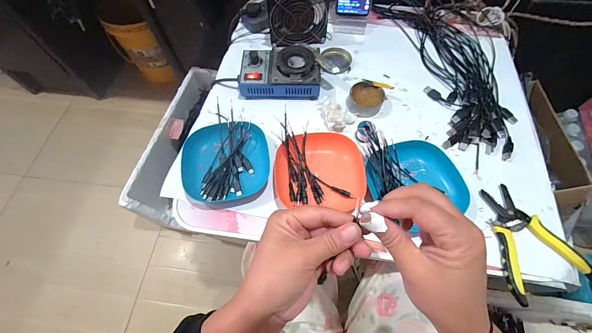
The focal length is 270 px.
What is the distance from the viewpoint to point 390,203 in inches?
8.73

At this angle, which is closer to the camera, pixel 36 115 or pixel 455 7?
pixel 455 7

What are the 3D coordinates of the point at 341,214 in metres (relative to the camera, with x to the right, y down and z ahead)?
(0.041, 0.043, 0.247)

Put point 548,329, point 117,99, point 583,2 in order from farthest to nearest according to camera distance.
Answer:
point 117,99 → point 548,329 → point 583,2

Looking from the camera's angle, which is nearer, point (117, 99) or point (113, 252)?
point (113, 252)

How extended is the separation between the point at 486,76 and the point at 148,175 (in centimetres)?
87.1

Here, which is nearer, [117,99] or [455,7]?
[455,7]

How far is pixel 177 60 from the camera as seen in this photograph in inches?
38.47

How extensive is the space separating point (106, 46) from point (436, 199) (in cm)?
133.7

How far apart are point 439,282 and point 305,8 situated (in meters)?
0.526

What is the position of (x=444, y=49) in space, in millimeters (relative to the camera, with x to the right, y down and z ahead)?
(311, -245, 576)

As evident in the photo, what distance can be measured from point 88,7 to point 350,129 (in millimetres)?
1036

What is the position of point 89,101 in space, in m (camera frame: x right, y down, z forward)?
(-0.901, -0.282, 1.199)

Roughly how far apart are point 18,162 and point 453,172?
4.577 feet

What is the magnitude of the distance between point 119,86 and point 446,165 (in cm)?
137.8

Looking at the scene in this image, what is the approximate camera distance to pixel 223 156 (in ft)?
1.513

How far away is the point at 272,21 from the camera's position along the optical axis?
54.5 cm

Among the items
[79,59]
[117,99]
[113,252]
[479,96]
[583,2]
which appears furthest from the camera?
[117,99]

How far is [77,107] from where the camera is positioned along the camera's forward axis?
1167mm

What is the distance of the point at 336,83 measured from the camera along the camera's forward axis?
1.798 ft

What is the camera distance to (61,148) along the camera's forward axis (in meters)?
1.096

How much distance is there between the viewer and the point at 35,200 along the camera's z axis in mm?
1122

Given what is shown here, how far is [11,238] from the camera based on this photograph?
1.033 metres
